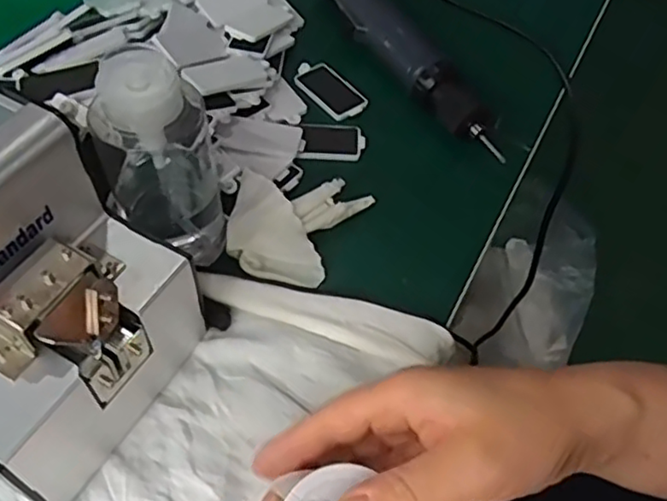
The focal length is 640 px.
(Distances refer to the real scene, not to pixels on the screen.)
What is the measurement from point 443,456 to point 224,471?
139mm

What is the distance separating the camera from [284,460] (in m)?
0.30

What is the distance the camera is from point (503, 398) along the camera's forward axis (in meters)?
0.27

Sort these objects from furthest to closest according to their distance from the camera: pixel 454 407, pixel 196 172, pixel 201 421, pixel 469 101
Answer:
pixel 469 101 → pixel 196 172 → pixel 201 421 → pixel 454 407

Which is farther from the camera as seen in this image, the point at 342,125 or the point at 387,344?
the point at 342,125

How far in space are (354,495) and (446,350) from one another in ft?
0.51

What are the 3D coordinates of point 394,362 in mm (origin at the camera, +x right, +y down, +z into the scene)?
(36, 66, 377)

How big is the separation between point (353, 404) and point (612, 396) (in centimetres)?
11.3

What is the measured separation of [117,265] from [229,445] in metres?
0.12

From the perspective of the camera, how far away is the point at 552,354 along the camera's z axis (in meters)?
0.93

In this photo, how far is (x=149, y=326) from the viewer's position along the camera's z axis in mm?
378

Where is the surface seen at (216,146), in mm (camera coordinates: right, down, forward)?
(-84, -74, 460)

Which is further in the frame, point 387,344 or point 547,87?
point 547,87

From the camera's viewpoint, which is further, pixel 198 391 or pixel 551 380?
pixel 198 391

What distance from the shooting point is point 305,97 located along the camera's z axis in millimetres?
509

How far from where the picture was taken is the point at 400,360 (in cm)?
37.8

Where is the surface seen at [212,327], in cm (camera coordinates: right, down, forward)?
(-7.3, 4.7, 38.9)

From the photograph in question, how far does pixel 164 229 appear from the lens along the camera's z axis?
416 millimetres

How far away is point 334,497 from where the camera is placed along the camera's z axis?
0.859 feet

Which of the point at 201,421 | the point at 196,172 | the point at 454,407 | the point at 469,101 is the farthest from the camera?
the point at 469,101

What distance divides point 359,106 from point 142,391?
0.27m

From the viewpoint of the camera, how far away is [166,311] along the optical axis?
0.38 meters

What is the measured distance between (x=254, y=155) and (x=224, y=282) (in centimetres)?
11.1
